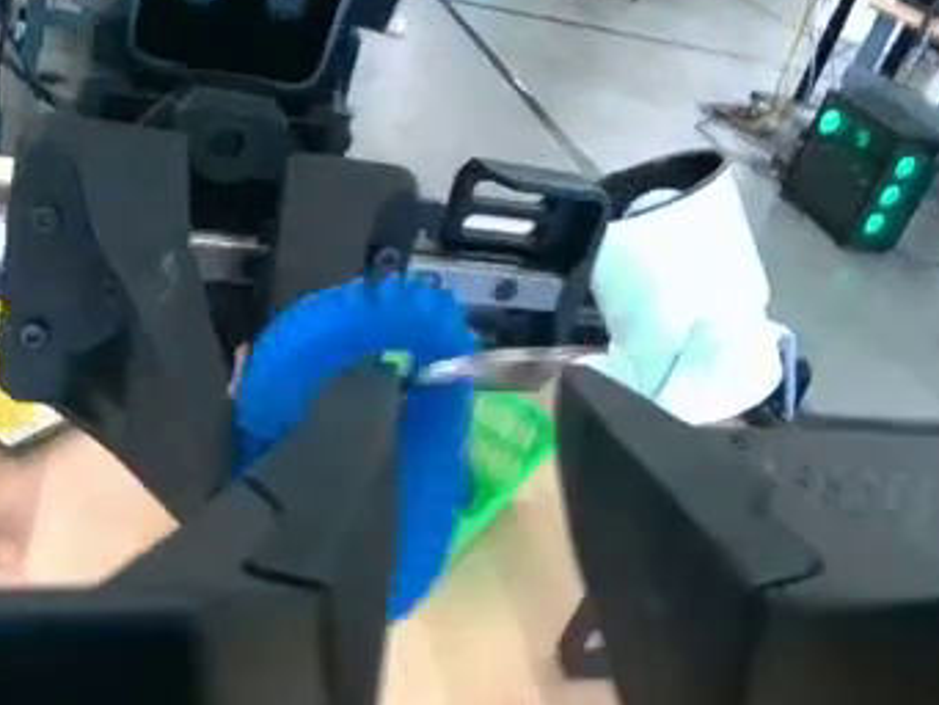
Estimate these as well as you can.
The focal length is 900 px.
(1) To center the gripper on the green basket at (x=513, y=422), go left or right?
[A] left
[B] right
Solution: [B]
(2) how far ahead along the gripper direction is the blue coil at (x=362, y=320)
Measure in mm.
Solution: 21mm
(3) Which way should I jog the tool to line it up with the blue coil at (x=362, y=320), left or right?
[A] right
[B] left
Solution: [B]
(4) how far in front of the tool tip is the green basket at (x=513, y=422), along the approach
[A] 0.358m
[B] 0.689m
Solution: [A]
